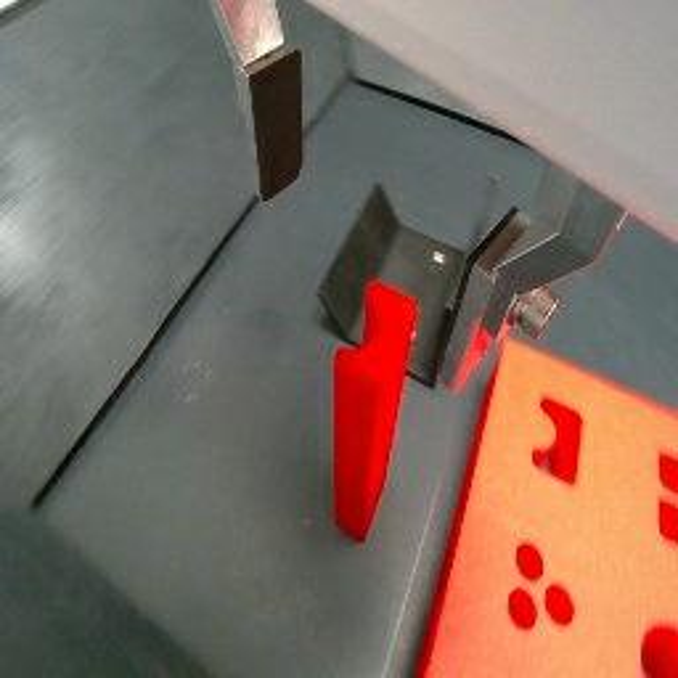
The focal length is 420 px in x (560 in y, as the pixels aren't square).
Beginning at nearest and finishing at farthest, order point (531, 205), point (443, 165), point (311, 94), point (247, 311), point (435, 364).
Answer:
point (435, 364)
point (247, 311)
point (531, 205)
point (443, 165)
point (311, 94)

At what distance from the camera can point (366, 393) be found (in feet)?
0.547

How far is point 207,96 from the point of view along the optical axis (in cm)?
40.7

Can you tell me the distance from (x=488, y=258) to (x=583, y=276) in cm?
34.8

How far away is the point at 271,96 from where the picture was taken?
4.95 inches

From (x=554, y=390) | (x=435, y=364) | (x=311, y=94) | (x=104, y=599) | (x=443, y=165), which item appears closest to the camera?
(x=104, y=599)

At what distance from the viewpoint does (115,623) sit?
242 mm

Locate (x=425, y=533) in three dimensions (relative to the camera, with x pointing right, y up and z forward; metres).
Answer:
(0.064, -0.099, 0.284)

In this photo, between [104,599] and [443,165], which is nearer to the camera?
[104,599]

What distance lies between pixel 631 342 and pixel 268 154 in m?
0.355

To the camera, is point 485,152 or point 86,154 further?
point 485,152

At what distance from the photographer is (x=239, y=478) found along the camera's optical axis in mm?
304

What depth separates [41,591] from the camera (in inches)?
9.39

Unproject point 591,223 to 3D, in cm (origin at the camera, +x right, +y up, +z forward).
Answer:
(5.2, 1.8, 8.3)

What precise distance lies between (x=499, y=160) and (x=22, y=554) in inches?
19.89

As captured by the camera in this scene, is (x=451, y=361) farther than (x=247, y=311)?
No

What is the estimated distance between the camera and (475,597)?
219mm

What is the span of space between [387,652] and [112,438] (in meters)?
0.232

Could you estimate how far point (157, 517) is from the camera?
0.956ft

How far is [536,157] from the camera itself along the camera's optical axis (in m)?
0.469

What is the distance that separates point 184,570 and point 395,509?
0.482ft

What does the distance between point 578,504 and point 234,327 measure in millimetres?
275

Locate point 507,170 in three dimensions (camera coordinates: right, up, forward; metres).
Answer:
(0.196, 0.143, 0.460)
